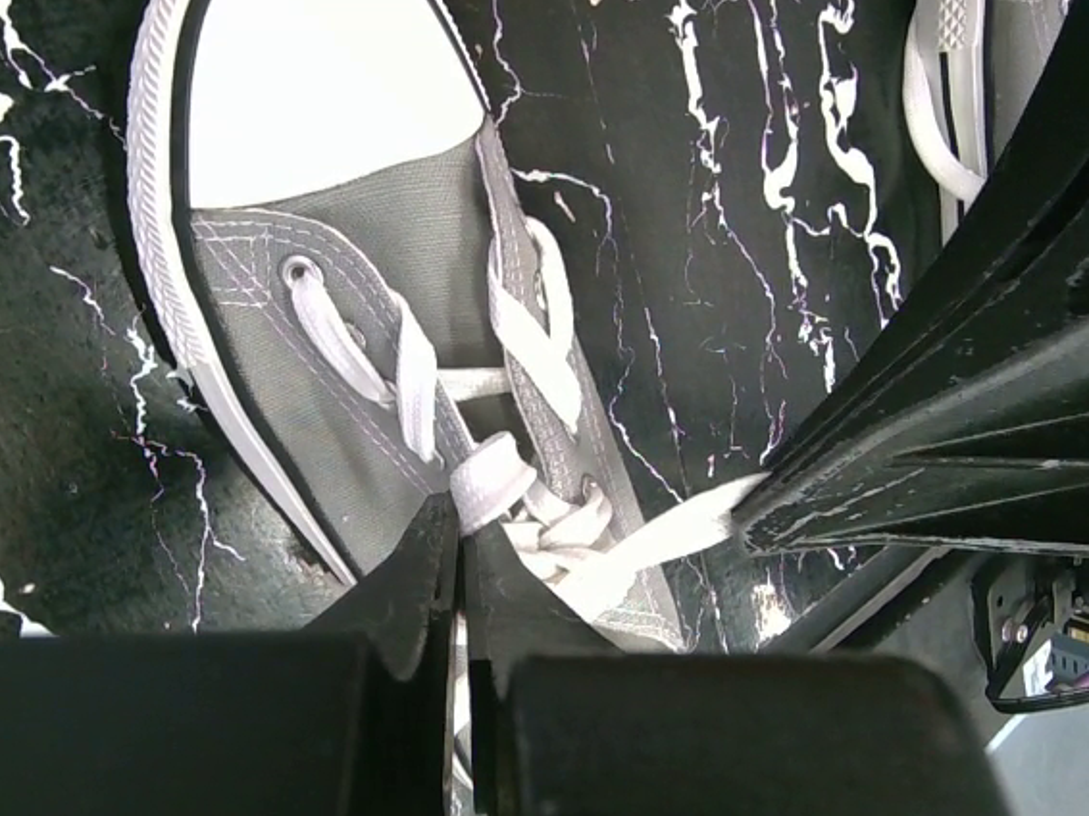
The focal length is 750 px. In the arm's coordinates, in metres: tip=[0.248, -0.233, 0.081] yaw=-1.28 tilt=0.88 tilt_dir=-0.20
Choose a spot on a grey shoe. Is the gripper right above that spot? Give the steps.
Grey shoe: at (364, 301)
Where the gripper would land: (420, 499)
Gap right in the image ~ -0.012 m
Gap up in the image ~ 0.043 m
Image right, in the arm's axes = (cos(yaw), sin(yaw)) = (cos(-1.28), sin(-1.28)) = (0.287, -0.958)
Image up, in the arm's axes = (-sin(yaw), cos(yaw)) = (0.958, 0.287)
Move = gap right * image right + gap up * image up = -0.012 * (0.287, -0.958) + 0.043 * (0.958, 0.287) = (0.038, 0.024) m
New position = tip + move = (0.248, -0.233) + (0.038, 0.024) = (0.286, -0.209) m
Distance to move = sqrt(0.038**2 + 0.024**2) = 0.045 m
Lined up (within 0.02 m)? 0.045 >= 0.02, so no
